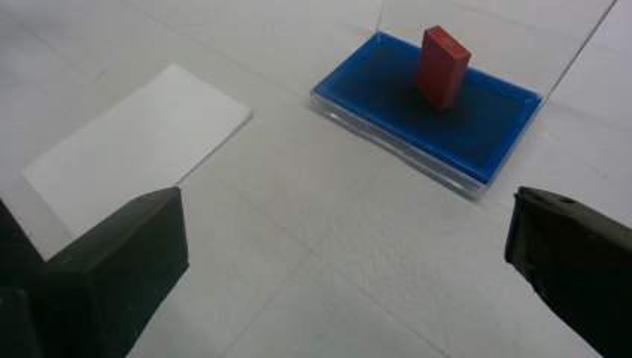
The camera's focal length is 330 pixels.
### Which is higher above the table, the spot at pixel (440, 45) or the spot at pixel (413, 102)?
the spot at pixel (440, 45)

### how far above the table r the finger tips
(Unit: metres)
0.084 meters

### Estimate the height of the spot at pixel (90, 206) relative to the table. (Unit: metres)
0.000 meters

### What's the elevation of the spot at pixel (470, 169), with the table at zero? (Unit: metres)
0.017 meters

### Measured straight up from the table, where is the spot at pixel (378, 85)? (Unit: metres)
0.015 meters

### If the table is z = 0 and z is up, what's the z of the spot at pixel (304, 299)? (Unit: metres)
0.000 meters

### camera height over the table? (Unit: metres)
0.183 meters

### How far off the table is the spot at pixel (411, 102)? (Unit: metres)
0.015 meters

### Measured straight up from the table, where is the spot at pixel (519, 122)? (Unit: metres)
0.016 meters

